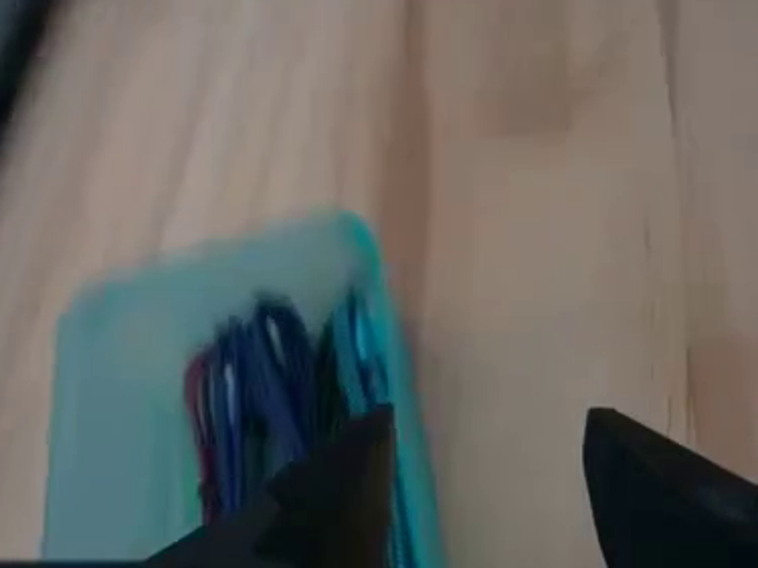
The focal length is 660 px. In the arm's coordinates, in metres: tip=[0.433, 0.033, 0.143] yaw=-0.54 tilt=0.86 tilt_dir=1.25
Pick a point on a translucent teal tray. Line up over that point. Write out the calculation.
Translucent teal tray: pixel (142, 320)
Where the gripper would land: (567, 563)
Error right in the image ≈ -0.186 m
Error up in the image ≈ 0.112 m
Image right, in the arm's axes = (cos(yaw), sin(yaw)) = (cos(-0.54), sin(-0.54)) = (0.858, -0.514)
Image up, in the arm's axes = (-sin(yaw), cos(yaw)) = (0.514, 0.858)
Move = error right · image right + error up · image up = -0.186 · (0.858, -0.514) + 0.112 · (0.514, 0.858) = (-0.102, 0.192) m
New position = tip + move = (0.433, 0.033) + (-0.102, 0.192) = (0.331, 0.225) m
Distance to move = √((-0.102)² + 0.192²) = 0.217 m
Lined up to begin with (within 0.02 m)? 0.217 ≥ 0.02, so no
